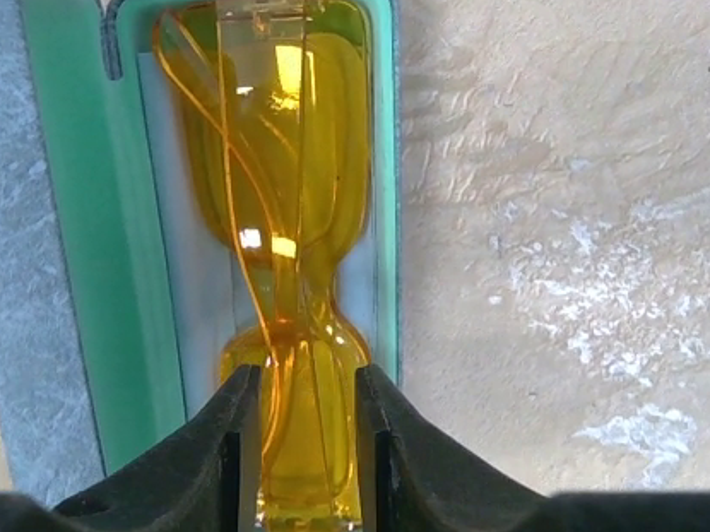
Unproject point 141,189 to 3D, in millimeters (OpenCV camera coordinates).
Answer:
(-52, -19, 161)

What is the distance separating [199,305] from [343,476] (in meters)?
0.065

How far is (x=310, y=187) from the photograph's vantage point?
0.166 m

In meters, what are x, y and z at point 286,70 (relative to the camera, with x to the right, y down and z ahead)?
(-0.015, -0.043, 0.152)

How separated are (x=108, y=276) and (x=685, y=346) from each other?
0.153m

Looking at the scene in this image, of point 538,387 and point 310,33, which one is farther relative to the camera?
point 538,387

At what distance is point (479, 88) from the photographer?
0.171 m

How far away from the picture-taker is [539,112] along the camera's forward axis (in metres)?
0.173

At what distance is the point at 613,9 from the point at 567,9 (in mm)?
11

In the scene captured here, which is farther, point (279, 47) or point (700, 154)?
point (700, 154)

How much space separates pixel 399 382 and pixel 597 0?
0.110 meters

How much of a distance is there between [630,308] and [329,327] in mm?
82

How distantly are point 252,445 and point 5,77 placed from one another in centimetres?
7.0

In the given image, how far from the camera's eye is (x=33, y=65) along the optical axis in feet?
0.311

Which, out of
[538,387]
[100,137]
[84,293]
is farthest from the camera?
[538,387]

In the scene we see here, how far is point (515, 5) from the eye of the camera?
16.6cm

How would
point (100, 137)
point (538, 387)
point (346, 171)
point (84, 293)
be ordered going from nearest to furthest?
1. point (84, 293)
2. point (100, 137)
3. point (346, 171)
4. point (538, 387)

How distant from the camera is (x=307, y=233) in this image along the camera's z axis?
170mm

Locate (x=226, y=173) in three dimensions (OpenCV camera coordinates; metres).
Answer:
(-0.031, -0.022, 0.161)

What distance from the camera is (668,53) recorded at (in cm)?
16.8

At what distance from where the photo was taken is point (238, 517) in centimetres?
9.6

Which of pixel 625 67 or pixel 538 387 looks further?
pixel 538 387

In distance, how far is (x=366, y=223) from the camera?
0.563 ft
